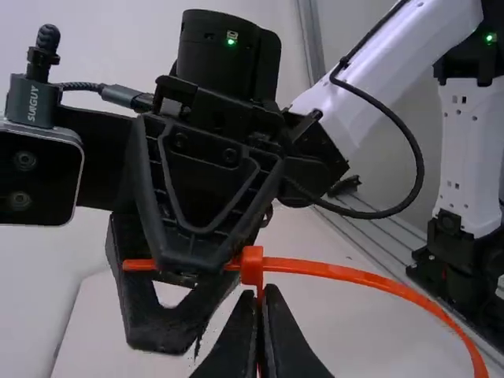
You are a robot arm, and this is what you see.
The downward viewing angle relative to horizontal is 24 degrees.
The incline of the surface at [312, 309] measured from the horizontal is 0 degrees.
